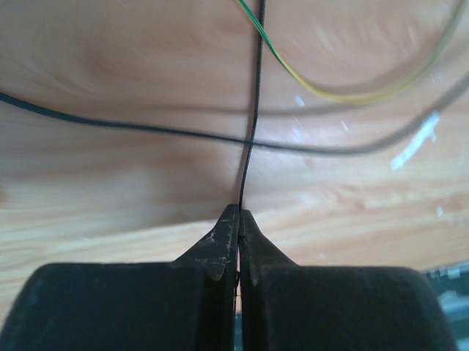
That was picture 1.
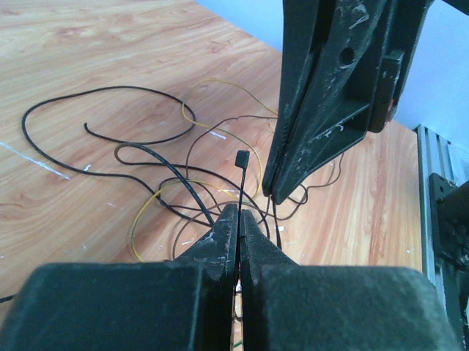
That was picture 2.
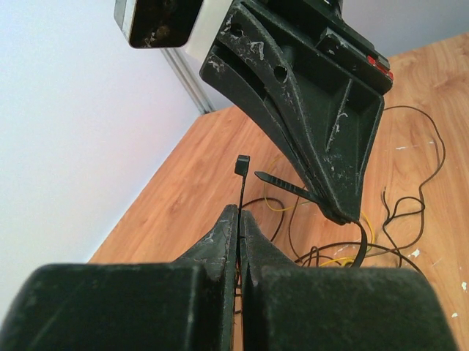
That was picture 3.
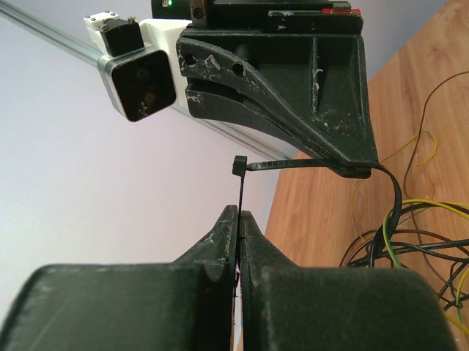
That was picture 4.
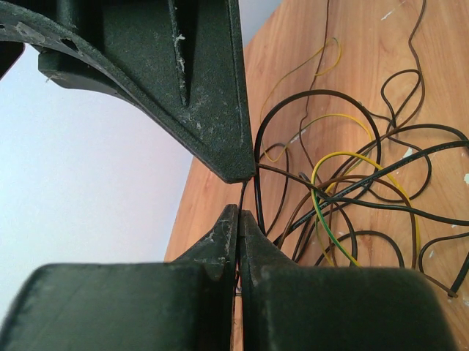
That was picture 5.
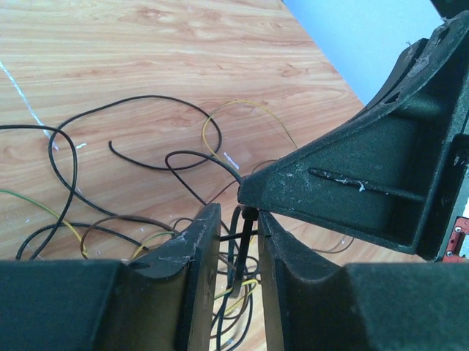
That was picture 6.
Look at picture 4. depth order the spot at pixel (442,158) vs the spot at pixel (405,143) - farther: the spot at pixel (405,143)
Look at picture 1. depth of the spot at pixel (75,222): 137 mm
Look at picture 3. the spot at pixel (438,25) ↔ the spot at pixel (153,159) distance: 678 mm
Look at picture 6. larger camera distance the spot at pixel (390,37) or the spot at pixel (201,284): the spot at pixel (390,37)
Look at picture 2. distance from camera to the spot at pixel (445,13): 536 mm
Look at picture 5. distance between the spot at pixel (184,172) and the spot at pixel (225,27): 622 mm
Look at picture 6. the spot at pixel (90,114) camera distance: 285 mm
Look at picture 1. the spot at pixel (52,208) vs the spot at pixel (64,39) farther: the spot at pixel (52,208)
